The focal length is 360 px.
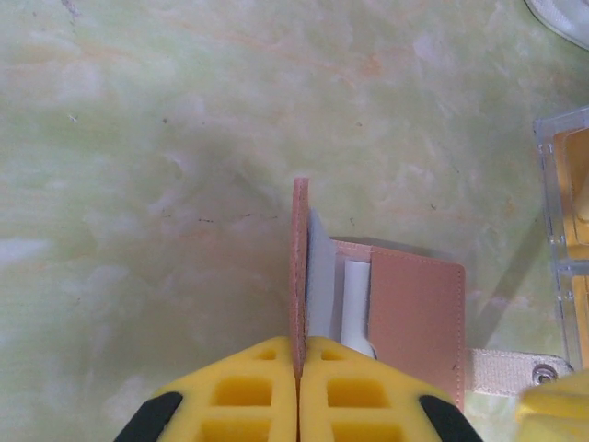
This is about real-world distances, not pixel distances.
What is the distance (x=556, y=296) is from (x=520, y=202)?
68 mm

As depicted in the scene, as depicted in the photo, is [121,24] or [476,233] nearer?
[121,24]

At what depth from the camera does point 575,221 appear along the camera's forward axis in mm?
235

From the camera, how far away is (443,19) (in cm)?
21.3

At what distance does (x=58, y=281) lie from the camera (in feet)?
0.38

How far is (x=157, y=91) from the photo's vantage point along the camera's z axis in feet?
0.44

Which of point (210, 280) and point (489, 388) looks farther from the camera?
point (489, 388)

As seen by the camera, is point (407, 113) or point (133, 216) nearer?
point (133, 216)

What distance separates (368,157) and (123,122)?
0.356 feet

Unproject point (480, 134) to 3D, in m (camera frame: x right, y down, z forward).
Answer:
(0.112, -0.052, 0.217)

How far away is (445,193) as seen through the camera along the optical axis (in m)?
0.20

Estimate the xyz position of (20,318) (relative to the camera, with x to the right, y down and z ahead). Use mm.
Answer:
(-84, 30, 110)

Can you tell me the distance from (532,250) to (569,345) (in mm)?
68

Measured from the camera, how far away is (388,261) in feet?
0.54

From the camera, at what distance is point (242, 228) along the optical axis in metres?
0.14

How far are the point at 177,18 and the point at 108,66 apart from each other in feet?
0.11

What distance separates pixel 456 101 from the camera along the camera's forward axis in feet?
0.69

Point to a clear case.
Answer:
[548,198]

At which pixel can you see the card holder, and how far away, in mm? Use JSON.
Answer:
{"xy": [416, 313], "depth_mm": 168}
